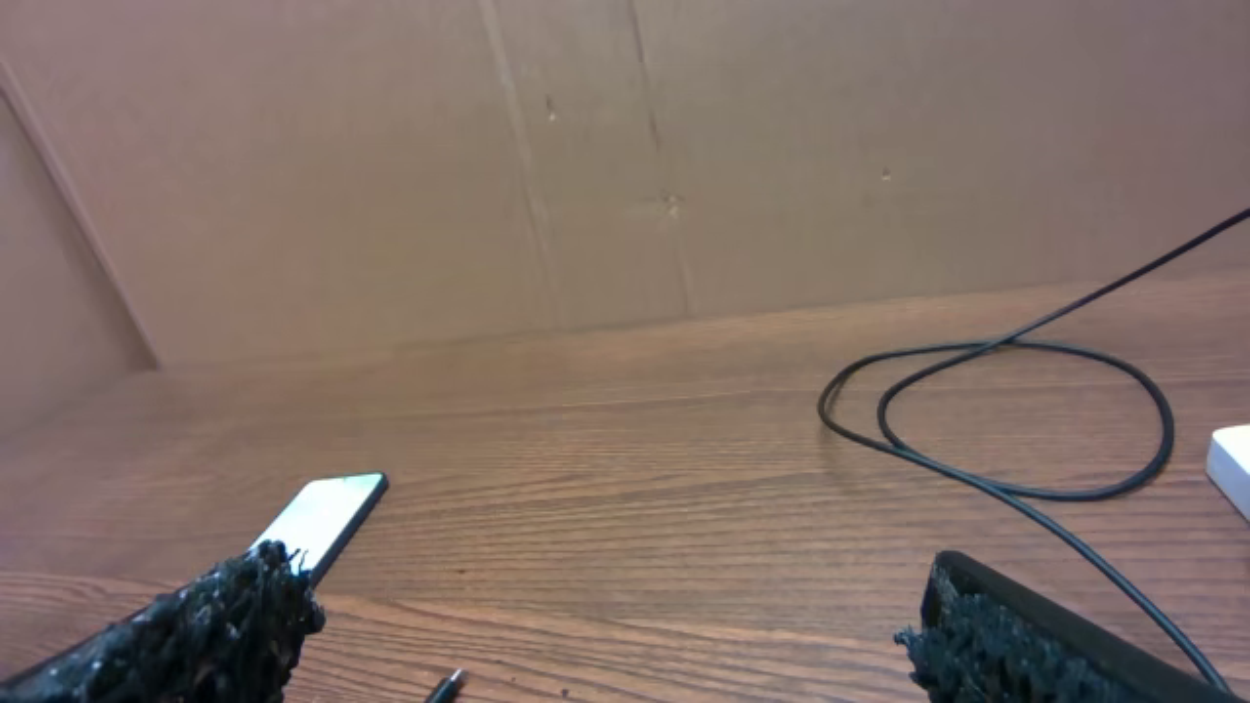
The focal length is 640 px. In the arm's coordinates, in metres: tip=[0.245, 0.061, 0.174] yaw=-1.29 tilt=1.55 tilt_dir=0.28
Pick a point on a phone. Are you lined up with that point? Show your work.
Phone: pixel (321, 526)
Going straight down, the gripper lands: below the image
Gap right in the image ~ -0.264 m
Gap up in the image ~ 0.283 m
Image right, in the arm's axes = (cos(yaw), sin(yaw)) = (cos(-1.29), sin(-1.29)) = (0.277, -0.961)
Image up, in the arm's axes = (-sin(yaw), cos(yaw)) = (0.961, 0.277)
Move = gap right * image right + gap up * image up = -0.264 * (0.277, -0.961) + 0.283 * (0.961, 0.277) = (0.199, 0.332) m
New position = tip + move = (0.245, 0.061) + (0.199, 0.332) = (0.444, 0.393) m
Distance to move = sqrt(0.199**2 + 0.332**2) = 0.387 m
Lined up (within 0.02 m)? 0.387 >= 0.02, so no
